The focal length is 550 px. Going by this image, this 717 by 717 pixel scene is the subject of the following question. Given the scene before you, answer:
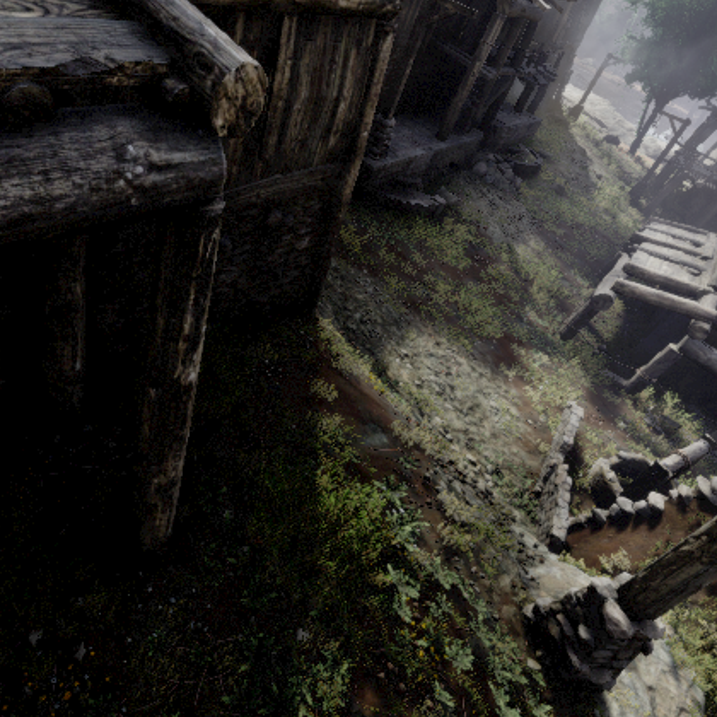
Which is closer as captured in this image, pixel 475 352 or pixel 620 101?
pixel 475 352

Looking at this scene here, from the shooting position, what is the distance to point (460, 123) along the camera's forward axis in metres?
21.5

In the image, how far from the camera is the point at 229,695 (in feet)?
16.9

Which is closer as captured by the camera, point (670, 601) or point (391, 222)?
point (670, 601)

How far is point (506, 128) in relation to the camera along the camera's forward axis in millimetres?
24522

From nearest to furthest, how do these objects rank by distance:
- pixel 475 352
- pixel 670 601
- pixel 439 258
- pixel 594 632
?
pixel 670 601
pixel 594 632
pixel 475 352
pixel 439 258

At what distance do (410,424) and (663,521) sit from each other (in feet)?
15.0

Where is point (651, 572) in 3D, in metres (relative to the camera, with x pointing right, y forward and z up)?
(2.73, 5.72, -1.98)

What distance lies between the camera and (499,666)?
6.04 m

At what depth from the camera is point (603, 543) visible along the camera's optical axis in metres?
10.7

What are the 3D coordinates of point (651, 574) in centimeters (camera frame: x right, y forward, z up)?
(273, 573, -200)

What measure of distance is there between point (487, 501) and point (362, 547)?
329cm

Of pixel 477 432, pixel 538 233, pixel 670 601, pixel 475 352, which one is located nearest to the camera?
pixel 670 601

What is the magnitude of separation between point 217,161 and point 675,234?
24189 mm

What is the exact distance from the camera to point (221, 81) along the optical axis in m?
2.59

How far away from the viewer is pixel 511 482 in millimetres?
11908

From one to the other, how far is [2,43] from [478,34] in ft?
81.1

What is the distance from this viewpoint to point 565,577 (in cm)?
774

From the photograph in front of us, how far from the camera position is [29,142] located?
2.17 metres

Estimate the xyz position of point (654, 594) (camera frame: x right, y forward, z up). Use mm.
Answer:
(2724, 5675, -2161)

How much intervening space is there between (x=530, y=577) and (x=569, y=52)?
1371 inches

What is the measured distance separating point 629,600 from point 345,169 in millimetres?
6386

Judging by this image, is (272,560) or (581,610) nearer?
(272,560)
